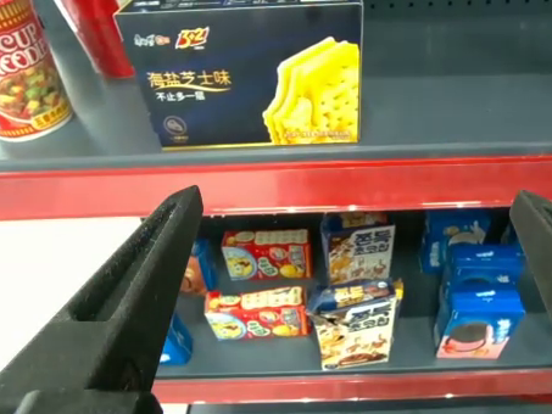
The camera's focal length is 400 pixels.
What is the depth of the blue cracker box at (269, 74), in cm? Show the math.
Actual size ≈ 16.9 cm
Edges: (135, 74), (360, 74)
Apparent size = 360 - 135 = 225 px
Depth = focal length × actual size / apparent size = 400 × 16.9 / 225 = 30.0 cm
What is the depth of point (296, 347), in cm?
63.0
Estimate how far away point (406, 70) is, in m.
0.41
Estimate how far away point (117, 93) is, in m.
0.40
